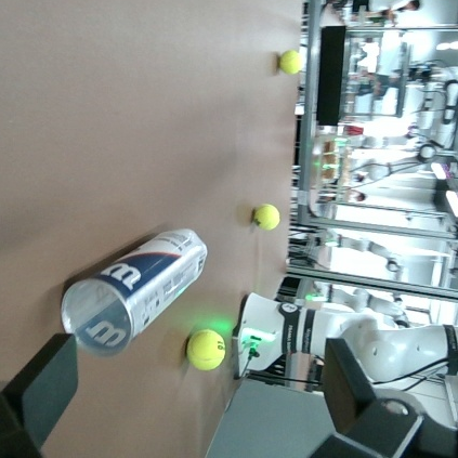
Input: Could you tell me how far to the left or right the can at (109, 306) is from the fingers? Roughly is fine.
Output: Centering the tool tip on the can at (109, 306) calls for a sideways translation of 10cm left.
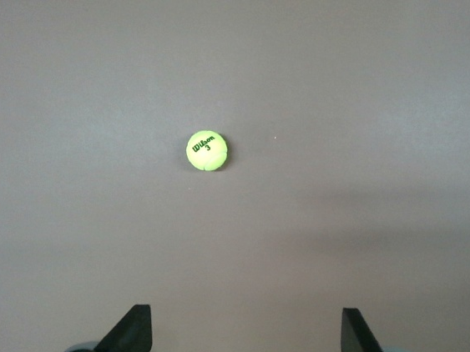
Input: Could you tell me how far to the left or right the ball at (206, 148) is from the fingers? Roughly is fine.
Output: Centering the tool tip on the ball at (206, 148) calls for a sideways translation of 9cm left.
